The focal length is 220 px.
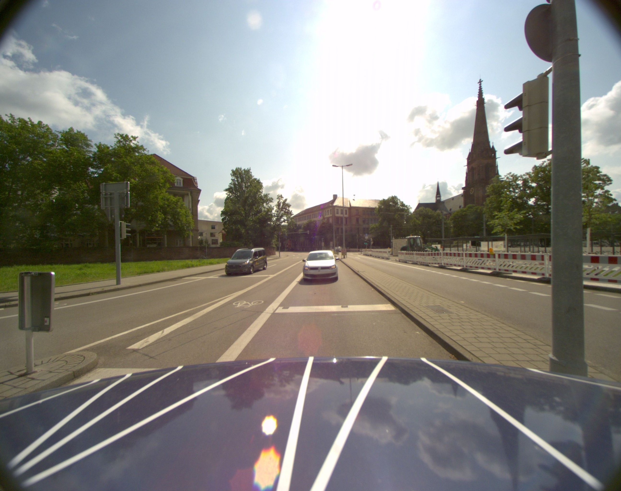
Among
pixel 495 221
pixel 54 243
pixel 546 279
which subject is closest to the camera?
pixel 546 279

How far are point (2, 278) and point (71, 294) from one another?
7229mm

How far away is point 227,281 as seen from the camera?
493 inches

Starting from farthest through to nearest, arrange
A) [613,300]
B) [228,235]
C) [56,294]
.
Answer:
1. [228,235]
2. [56,294]
3. [613,300]

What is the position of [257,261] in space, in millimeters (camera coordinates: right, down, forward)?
(-4013, 993, 16087)

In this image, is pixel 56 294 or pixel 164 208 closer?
pixel 56 294

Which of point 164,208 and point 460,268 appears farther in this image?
point 164,208

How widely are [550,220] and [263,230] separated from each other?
202 feet

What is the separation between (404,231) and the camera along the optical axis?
7878 cm

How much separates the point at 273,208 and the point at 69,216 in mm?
33916

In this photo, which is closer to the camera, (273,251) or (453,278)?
(453,278)

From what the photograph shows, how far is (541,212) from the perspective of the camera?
5053 centimetres

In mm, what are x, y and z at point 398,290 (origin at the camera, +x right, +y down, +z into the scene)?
(2934, 1448, 7413)

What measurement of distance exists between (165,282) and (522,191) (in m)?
70.7

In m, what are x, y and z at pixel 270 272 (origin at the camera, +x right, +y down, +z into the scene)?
(-3.06, 1.85, 16.13)

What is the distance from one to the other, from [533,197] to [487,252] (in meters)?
34.5

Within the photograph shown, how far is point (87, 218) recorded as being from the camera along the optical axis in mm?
27102

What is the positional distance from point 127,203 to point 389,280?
1325 cm

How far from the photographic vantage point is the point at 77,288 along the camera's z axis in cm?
1054

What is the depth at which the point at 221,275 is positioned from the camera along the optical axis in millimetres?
15644

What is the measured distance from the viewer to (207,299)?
26.1 ft

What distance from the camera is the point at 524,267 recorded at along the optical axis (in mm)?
17674

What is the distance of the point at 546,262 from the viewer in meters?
8.80
